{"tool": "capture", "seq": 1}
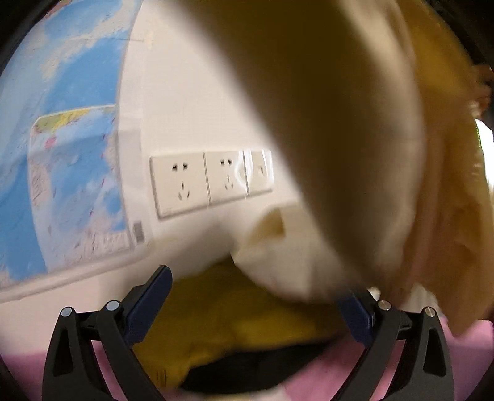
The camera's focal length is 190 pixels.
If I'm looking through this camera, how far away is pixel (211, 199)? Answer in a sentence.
Relative to the camera, pixel (211, 199) sits at a depth of 31.0 centimeters.

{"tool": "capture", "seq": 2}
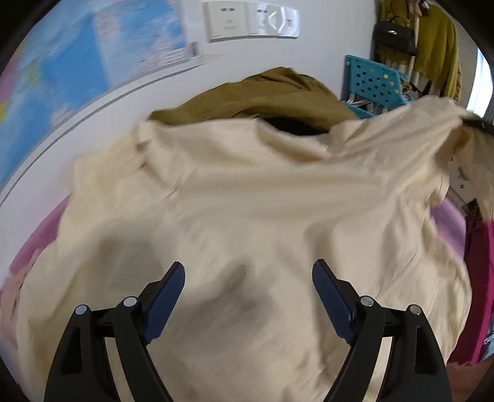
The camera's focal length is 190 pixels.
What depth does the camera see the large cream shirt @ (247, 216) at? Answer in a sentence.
Relative to the camera, the large cream shirt @ (247, 216) sits at a depth of 19.6 centimeters.

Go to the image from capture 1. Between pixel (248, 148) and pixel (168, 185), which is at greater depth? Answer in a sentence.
Between pixel (248, 148) and pixel (168, 185), the object deeper in the scene is pixel (248, 148).

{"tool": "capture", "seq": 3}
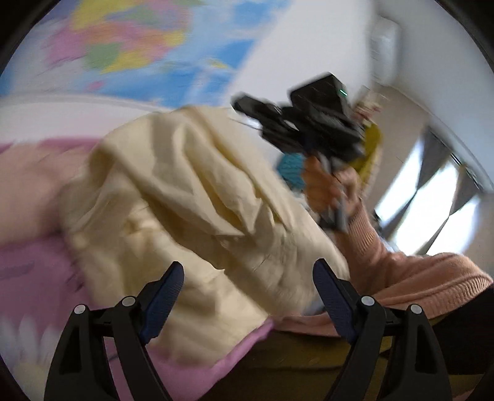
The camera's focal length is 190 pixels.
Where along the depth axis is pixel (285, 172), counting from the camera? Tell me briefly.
The image puts pixel (285, 172) at a depth of 112.0 centimeters.

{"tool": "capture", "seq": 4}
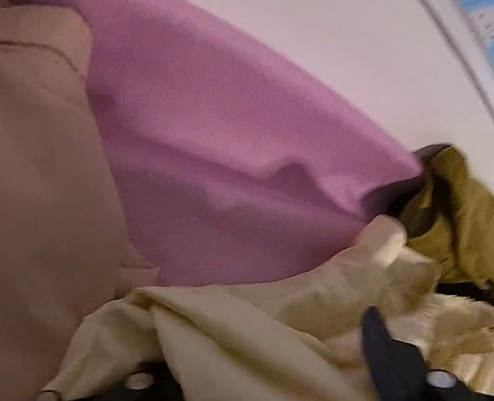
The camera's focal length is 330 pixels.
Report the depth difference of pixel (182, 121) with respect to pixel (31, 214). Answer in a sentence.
From the viewpoint, pixel (182, 121) is farther than pixel (31, 214) by approximately 12.0 centimeters.

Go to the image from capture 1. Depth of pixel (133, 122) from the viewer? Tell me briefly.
The range from the camera to pixel (133, 122) is 20.7 centimeters.

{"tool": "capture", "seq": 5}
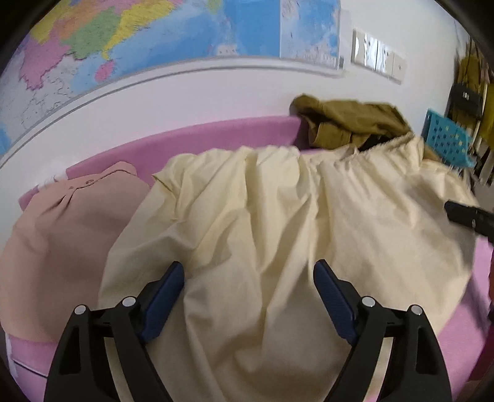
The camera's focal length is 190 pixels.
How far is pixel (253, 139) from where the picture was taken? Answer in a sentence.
The estimated depth of pixel (253, 139) from the camera is 31.9 centimeters.

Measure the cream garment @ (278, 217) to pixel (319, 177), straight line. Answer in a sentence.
The actual distance between the cream garment @ (278, 217) and pixel (319, 177) is close to 7.2 centimeters.

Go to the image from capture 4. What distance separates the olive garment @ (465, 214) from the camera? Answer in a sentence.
Measured from the camera, the olive garment @ (465, 214) is 28.5 centimeters away.

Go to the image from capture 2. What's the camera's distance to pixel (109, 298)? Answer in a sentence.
From where the picture was taken, pixel (109, 298) is about 14.4 centimeters away.

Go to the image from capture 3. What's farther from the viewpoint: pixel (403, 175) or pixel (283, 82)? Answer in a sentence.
Of pixel (403, 175) and pixel (283, 82), the camera is farther from pixel (403, 175).

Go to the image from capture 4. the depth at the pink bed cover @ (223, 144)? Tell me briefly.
The depth at the pink bed cover @ (223, 144) is 23.3 centimeters.

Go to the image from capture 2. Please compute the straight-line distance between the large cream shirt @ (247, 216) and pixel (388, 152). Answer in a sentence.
Pixel (388, 152) lies at a distance from the large cream shirt @ (247, 216) of about 23.6 centimeters.

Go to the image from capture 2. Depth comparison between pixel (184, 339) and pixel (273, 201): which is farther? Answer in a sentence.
Comparing how far pixel (184, 339) and pixel (273, 201) are from the camera, the farther is pixel (273, 201).

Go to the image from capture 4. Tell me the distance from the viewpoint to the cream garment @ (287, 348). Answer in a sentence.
From where the picture was taken, the cream garment @ (287, 348) is about 8.7 centimeters away.

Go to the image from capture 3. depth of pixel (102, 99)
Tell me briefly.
Measured from the camera, pixel (102, 99) is 29.3 centimeters away.

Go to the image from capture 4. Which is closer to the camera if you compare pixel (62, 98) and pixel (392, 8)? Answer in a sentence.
Of the two, pixel (62, 98) and pixel (392, 8), the one nearest the camera is pixel (62, 98).

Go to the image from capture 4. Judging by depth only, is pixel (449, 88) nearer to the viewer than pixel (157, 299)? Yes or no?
No

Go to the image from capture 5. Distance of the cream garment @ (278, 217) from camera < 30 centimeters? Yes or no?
Yes

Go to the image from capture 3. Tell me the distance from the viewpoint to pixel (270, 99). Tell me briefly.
The range from the camera to pixel (270, 99) is 72.6 centimeters.

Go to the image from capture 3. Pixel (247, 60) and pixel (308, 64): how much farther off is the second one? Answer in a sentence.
Seen from the camera, pixel (308, 64) lies further off than pixel (247, 60) by about 18.2 centimeters.

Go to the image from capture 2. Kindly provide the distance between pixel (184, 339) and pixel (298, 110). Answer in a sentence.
The actual distance between pixel (184, 339) and pixel (298, 110) is close to 30.5 centimeters.

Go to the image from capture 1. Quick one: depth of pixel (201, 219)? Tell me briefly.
Pixel (201, 219) sits 30.1 centimeters from the camera.

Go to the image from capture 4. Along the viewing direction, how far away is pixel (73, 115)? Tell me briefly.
Pixel (73, 115) sits 11.7 centimeters from the camera.

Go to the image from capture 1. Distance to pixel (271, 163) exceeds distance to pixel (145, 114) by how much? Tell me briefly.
The extra depth of pixel (271, 163) over pixel (145, 114) is 19.8 centimeters.

